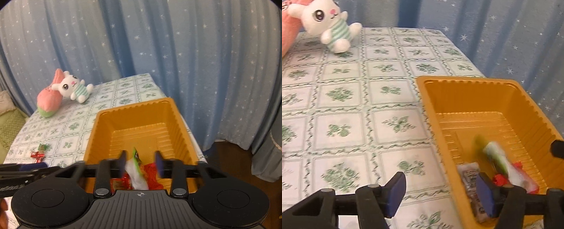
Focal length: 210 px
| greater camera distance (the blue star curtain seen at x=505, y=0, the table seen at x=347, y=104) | the blue star curtain |
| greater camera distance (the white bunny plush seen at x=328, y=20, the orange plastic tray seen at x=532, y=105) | the white bunny plush |
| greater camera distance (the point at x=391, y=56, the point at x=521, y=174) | the point at x=391, y=56 |
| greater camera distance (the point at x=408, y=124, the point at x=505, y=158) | the point at x=408, y=124 |
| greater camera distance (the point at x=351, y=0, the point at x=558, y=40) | the point at x=558, y=40 |
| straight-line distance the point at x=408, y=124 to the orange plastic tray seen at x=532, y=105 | 22.3 centimeters |
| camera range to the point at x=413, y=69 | 48.4 centimeters |
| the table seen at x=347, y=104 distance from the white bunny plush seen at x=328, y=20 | 22.9 centimeters |
